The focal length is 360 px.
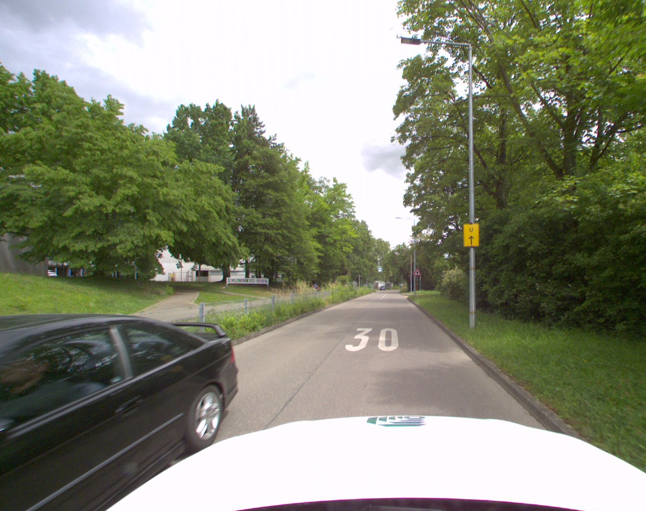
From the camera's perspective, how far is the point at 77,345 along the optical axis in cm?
304

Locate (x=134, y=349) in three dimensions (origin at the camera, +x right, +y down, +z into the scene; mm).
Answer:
(-1554, 797, 3360)

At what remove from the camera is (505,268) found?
31.4 feet

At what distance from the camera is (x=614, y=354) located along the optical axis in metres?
4.71

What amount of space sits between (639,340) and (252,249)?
34.3m

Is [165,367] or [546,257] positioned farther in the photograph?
[546,257]

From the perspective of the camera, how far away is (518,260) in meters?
9.31

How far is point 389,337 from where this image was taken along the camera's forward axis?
9456mm

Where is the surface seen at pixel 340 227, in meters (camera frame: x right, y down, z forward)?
(2.80, -3.78, 51.12)

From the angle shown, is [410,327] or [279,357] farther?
[410,327]

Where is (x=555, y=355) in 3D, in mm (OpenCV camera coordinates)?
(3421, 1445, 4664)

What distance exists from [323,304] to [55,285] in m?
12.5

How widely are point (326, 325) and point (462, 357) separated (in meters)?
6.69

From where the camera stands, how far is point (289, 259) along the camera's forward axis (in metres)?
37.5

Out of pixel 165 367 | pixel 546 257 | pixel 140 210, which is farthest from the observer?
pixel 140 210

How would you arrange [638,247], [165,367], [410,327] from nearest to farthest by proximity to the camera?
[165,367] < [638,247] < [410,327]

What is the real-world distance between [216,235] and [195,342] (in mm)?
26625

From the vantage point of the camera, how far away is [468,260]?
552 inches

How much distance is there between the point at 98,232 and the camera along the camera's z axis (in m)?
25.1

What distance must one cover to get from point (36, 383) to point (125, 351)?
563 millimetres

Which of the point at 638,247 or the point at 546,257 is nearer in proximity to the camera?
the point at 638,247

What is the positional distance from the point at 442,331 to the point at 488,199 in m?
10.5

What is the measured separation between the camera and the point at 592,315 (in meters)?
7.15
